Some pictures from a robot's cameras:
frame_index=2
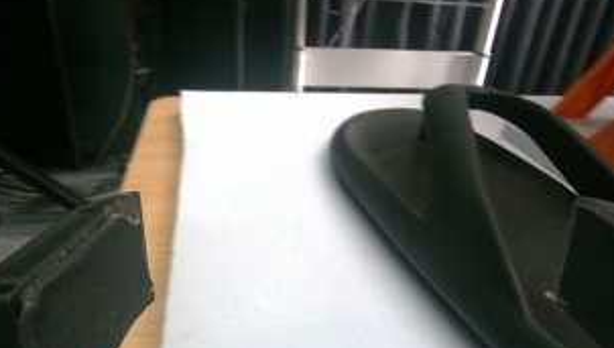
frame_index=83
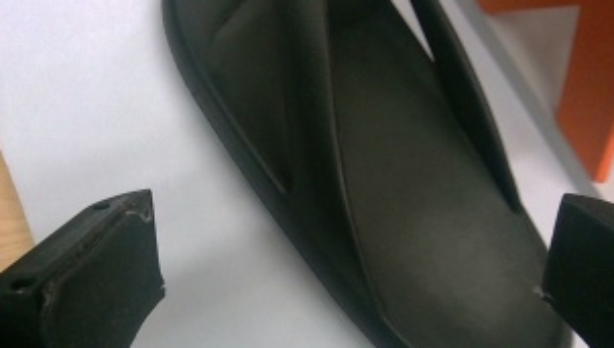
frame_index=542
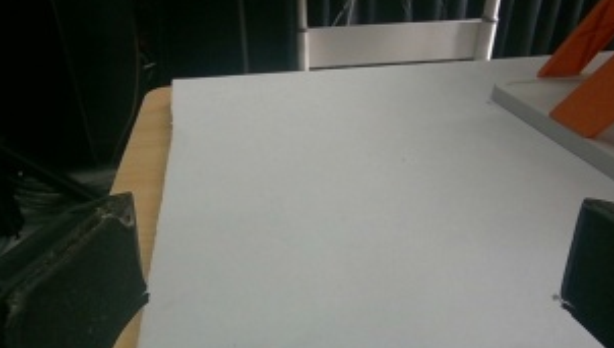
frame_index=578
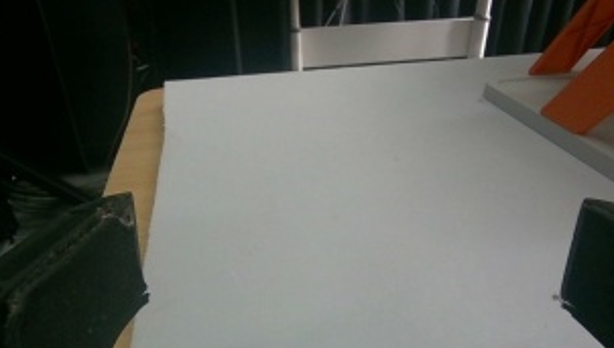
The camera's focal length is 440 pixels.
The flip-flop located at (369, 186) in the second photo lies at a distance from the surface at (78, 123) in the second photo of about 5.8 in.
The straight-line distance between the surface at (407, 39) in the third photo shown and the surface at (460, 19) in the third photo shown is 11.9 in.
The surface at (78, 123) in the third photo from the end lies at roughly 8.7 in from the camera.
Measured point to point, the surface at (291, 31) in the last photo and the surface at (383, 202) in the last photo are 68.0 in apart.
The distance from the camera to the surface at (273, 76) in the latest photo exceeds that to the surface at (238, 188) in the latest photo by 7.2 in.
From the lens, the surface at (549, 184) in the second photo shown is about 9.1 in away.
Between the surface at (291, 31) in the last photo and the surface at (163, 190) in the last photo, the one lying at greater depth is the surface at (291, 31) in the last photo.
